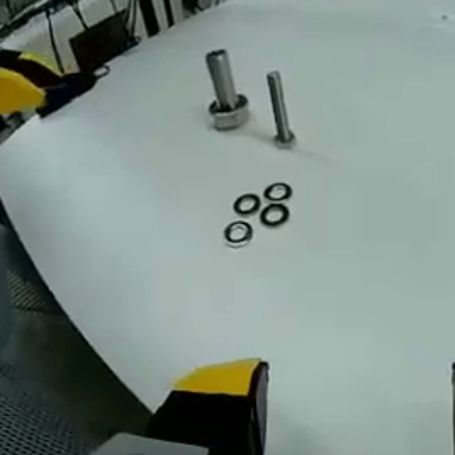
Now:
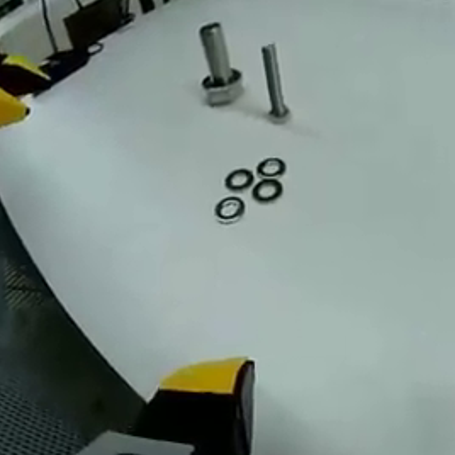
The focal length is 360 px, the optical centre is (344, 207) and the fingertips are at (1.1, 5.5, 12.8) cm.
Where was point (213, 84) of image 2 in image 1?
[219, 109]
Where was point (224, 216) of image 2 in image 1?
[233, 240]
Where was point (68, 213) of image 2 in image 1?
[77, 232]
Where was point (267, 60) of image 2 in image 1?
[272, 86]
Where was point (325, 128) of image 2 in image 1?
[329, 150]
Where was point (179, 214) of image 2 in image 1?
[186, 239]
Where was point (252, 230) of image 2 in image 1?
[258, 252]
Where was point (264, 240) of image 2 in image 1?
[269, 262]
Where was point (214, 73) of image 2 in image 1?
[221, 99]
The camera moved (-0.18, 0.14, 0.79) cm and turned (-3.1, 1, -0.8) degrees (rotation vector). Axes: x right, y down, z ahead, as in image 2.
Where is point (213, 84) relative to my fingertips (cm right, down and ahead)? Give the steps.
In image 1: (219, 109)
Lens distortion: too large to triangulate
Depth by eye ≈ 27.8 cm
Right of the camera ≈ -11.2 cm
Down from the camera ≈ -10.5 cm
From the fingertips = (right, down, depth) - fingertips = (-11.2, -10.5, 27.8) - (1.1, 5.5, 12.8) = (-12.3, -16.0, 15.0) cm
If I closed now, would that point be between the fingertips? no
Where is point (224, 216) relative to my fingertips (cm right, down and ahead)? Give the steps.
In image 1: (233, 240)
Lens distortion: small
Without the rotation = (233, 240) rotated by (3.1, -1, 0.8) degrees = (226, 219)
Shift in y = 219 - 216 = 3 px, too small to triangulate
Depth by eye ≈ 20.7 cm
Right of the camera ≈ -7.2 cm
Down from the camera ≈ 0.5 cm
From the fingertips = (right, down, depth) - fingertips = (-7.2, 0.5, 20.7) - (1.1, 5.5, 12.8) = (-8.3, -5.0, 7.9) cm
If I closed now, would that point be between the fingertips? no
